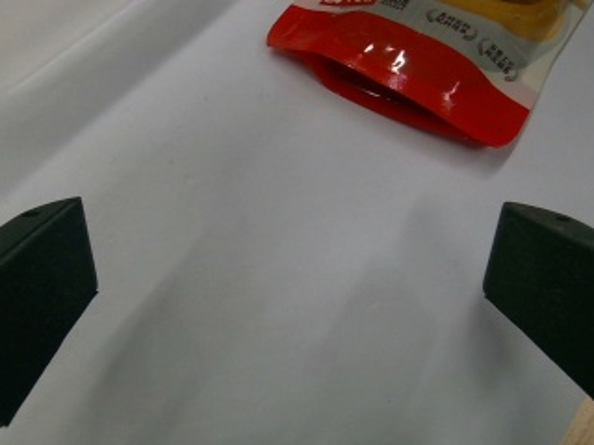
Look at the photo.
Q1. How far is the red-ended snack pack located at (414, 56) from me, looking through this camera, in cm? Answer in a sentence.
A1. The red-ended snack pack located at (414, 56) has a depth from the camera of 12.4 cm.

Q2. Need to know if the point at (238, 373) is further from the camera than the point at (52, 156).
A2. No

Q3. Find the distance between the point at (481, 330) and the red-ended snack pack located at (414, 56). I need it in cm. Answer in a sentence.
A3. The straight-line distance between the point at (481, 330) and the red-ended snack pack located at (414, 56) is 8.1 cm.

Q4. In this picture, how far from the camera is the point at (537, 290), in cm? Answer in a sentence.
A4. From where the picture was taken, the point at (537, 290) is about 8.0 cm away.

